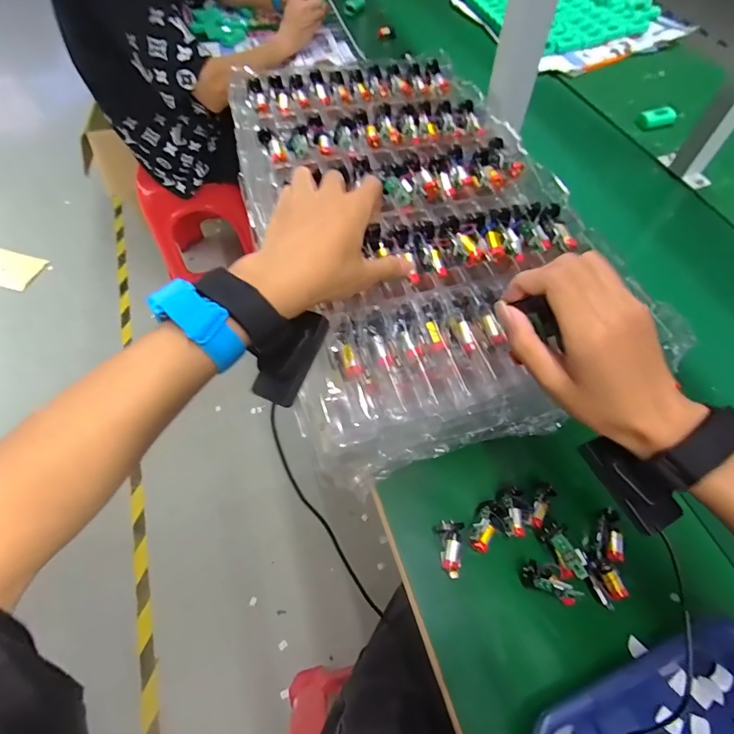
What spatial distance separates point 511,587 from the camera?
1.419 ft

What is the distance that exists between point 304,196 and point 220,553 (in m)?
1.030

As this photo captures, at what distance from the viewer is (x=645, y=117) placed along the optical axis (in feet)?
2.840

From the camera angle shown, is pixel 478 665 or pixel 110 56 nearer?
pixel 478 665

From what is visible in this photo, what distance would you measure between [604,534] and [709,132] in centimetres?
71.2

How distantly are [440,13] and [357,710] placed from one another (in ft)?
5.238

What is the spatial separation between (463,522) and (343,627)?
74.3 cm

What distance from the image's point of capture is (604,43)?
1.034m

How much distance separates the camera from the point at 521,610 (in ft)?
1.380

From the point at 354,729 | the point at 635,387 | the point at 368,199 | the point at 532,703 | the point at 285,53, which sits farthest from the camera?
the point at 285,53

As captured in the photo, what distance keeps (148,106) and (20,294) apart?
1.114m

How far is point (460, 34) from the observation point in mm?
1098

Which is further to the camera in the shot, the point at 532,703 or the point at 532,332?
the point at 532,703

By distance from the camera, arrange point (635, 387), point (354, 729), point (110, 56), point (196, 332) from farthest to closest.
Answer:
point (110, 56) > point (354, 729) > point (635, 387) > point (196, 332)

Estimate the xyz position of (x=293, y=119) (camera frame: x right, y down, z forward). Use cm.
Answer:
(-8.8, -29.6, 49.2)

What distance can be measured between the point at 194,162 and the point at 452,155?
87.2cm

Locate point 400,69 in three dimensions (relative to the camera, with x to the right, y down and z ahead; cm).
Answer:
(4.7, -41.6, 57.7)

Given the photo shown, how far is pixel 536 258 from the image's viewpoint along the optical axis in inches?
15.41

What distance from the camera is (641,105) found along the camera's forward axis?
940mm

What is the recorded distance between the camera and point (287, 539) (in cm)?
112.6

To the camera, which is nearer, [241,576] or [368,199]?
[368,199]

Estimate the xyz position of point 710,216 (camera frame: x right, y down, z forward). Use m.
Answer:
(0.609, -0.267, 0.731)

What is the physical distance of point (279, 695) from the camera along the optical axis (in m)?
0.963
